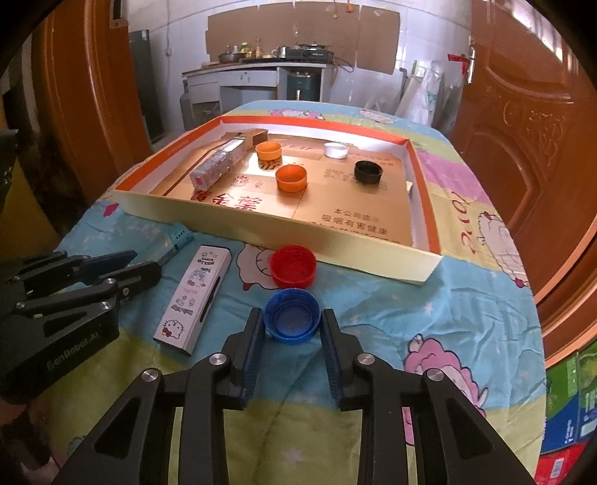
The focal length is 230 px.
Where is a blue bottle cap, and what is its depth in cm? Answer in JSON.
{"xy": [292, 315], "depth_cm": 12.4}
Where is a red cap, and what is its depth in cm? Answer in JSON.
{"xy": [293, 267], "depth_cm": 15.3}
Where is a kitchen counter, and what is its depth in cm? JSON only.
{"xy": [254, 71], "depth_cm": 126.7}
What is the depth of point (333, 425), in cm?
9.3
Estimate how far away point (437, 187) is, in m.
0.246
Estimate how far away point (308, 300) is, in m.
0.123
